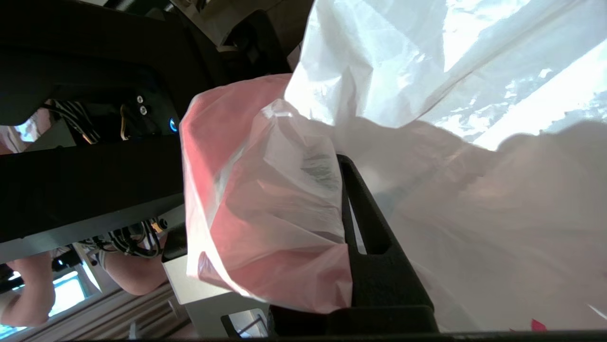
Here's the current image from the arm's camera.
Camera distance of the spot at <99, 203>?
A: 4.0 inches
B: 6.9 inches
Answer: B
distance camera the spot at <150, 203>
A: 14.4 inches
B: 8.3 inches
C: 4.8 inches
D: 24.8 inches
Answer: B
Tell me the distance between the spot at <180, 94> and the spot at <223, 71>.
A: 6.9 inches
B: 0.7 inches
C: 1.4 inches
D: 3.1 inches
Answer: D
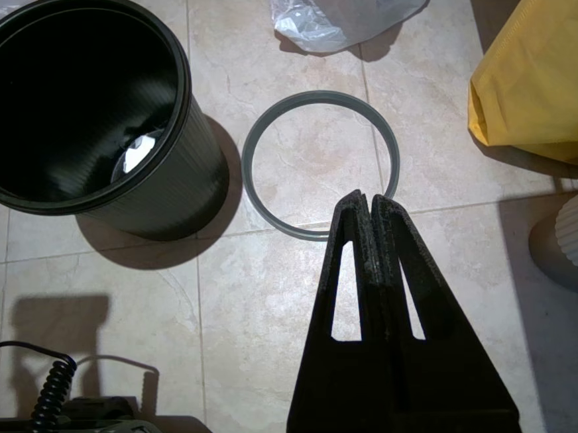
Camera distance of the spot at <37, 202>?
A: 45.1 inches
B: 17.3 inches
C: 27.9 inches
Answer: B
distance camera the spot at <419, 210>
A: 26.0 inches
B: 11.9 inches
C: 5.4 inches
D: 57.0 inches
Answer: A
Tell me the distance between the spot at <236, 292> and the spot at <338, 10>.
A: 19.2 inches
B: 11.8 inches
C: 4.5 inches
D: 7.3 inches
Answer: A
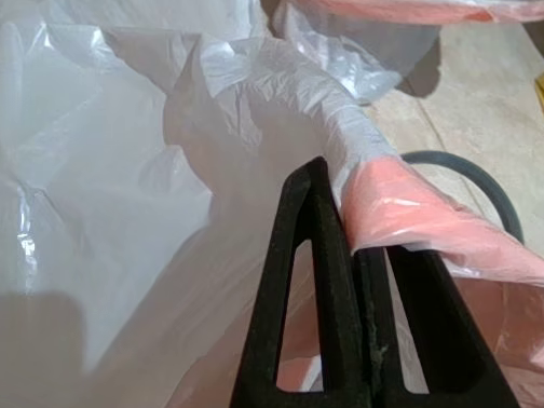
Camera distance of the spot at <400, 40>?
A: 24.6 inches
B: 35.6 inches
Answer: B
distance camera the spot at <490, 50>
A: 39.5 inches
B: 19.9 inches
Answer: A
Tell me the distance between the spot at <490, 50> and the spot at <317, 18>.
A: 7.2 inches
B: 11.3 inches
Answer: B
